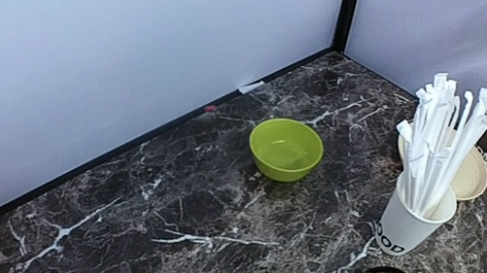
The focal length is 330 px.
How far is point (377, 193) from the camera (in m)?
0.497
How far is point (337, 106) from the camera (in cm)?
66.7
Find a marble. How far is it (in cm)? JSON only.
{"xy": [179, 214], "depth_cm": 45.6}
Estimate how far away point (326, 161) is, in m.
0.547
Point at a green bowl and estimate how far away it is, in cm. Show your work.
Pixel: (287, 149)
Edges: (252, 150), (323, 150)
Apparent size = 323 - 252 = 71 px
True size ~ 11.0 cm
Depth = focal length * true size / apparent size = 330 * 11.0 / 71 = 51.1 cm
